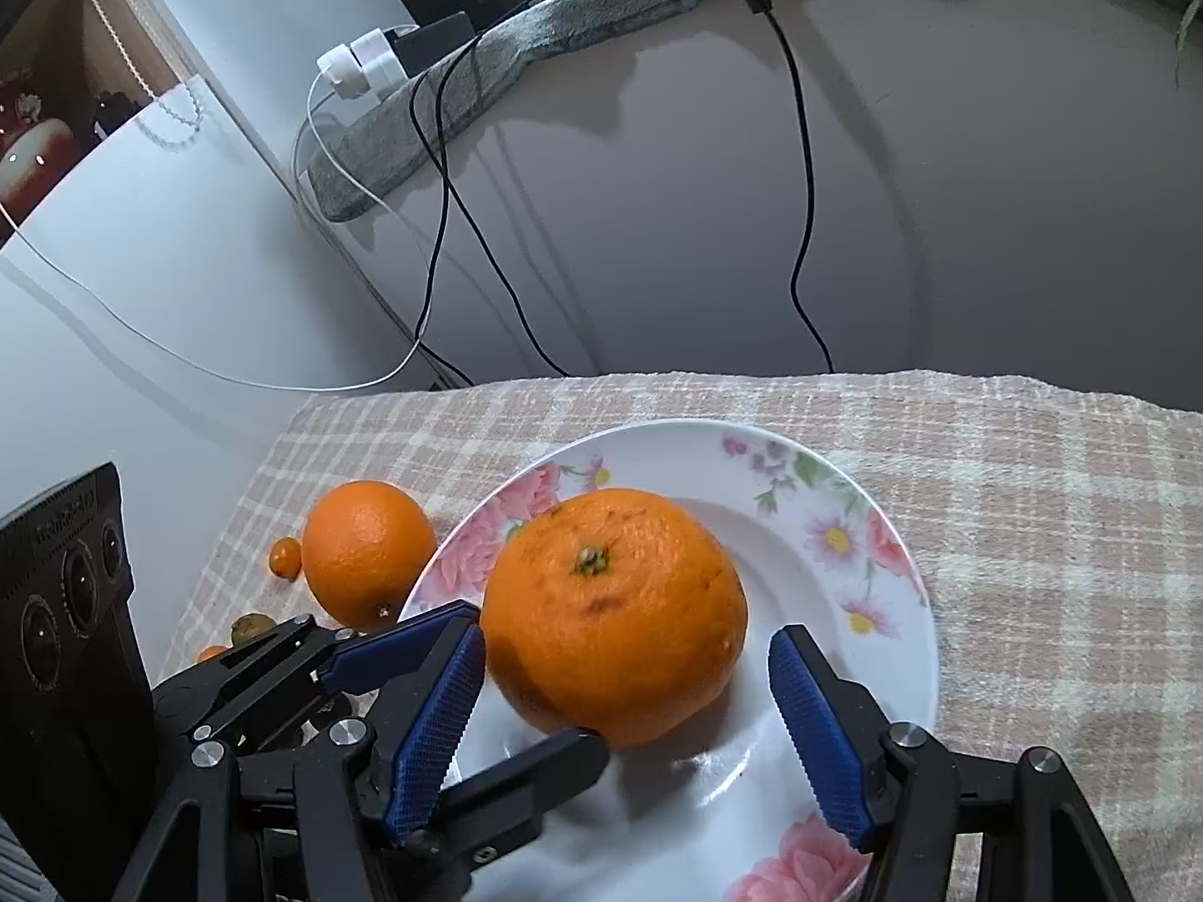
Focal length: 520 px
Give your best guess for how wide the large orange seen at (616, 613) is. No need to be exact.
7 cm
What depth would a depth sensor at the camera report for the white floral plate? No need to be exact.
11 cm
Could you estimate how far the large orange seen at (616, 613) is from the camera? No need to be exact.
11 cm
How far are the large orange seen at (616, 613) and the white floral plate seen at (700, 859) from each other? No need to be exact.
8 cm
